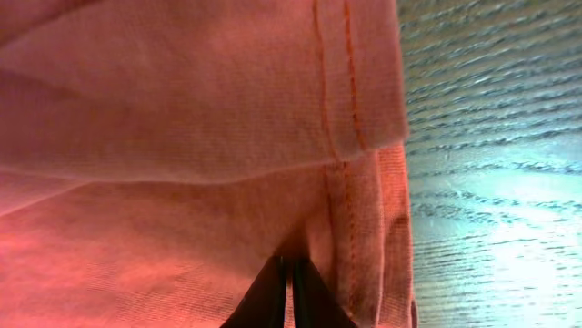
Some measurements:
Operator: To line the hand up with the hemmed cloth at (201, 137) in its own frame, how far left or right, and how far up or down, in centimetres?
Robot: left 2.4 and up 4.4
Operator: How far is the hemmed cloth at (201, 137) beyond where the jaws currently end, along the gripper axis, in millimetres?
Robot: 5
